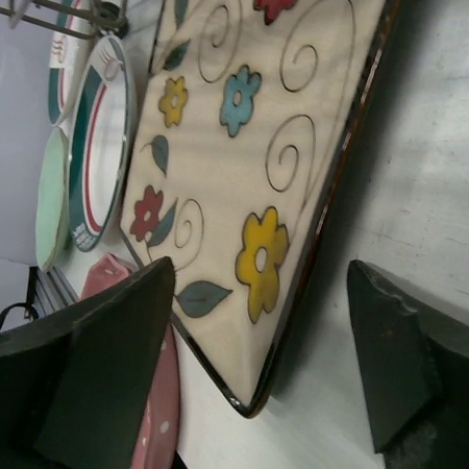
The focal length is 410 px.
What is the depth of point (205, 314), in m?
0.206
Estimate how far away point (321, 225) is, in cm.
14.6
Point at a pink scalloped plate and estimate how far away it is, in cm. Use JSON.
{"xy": [157, 433], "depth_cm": 23.7}
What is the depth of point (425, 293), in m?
0.129
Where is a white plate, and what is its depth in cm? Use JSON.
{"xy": [104, 122], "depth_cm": 41.6}
